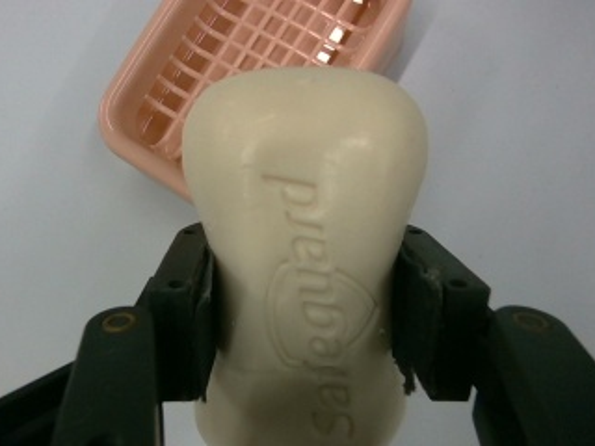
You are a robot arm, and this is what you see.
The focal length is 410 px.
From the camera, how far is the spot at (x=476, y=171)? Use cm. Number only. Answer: 18.4
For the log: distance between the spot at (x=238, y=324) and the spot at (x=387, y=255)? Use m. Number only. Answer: 0.032
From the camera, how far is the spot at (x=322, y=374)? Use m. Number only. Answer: 0.077
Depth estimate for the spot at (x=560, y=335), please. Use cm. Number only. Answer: 6.6
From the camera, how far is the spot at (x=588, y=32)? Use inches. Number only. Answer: 7.5
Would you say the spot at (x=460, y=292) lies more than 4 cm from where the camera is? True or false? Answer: True
